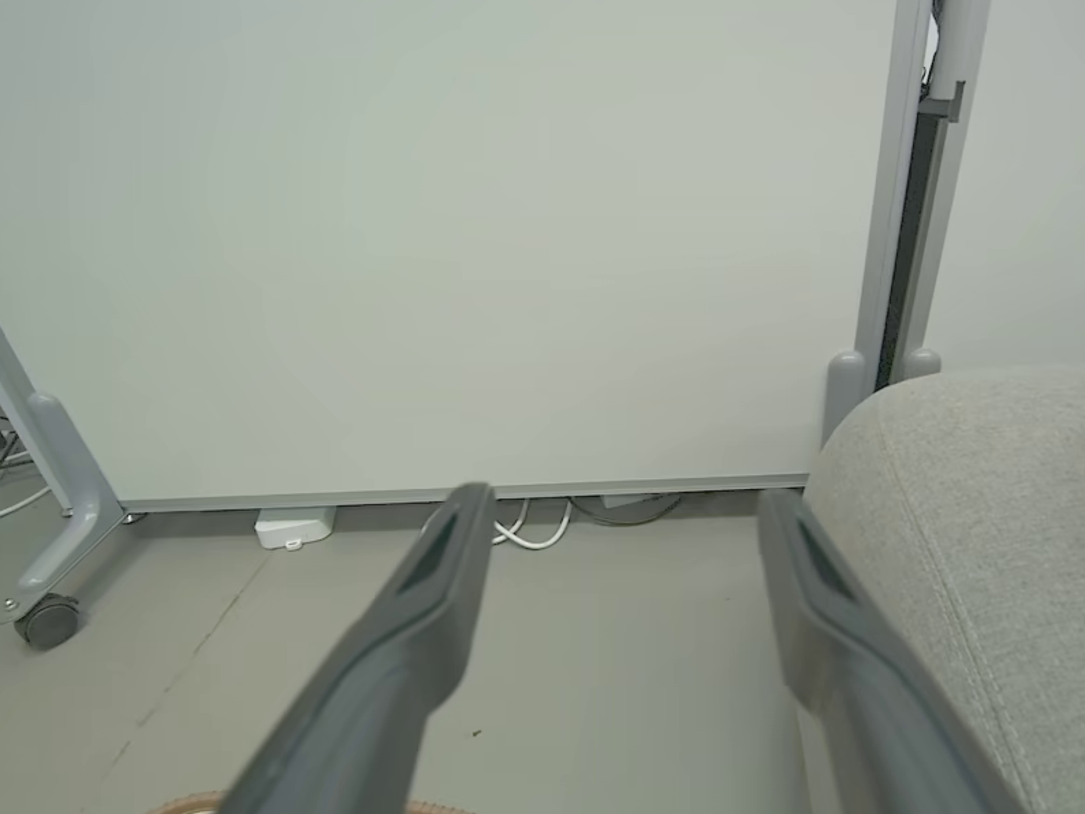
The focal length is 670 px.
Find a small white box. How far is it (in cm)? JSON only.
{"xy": [287, 527], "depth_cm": 88.6}
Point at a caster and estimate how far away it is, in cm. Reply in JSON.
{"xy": [51, 623], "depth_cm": 75.5}
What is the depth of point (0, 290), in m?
0.705
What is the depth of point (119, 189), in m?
0.641
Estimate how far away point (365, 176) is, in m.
0.632
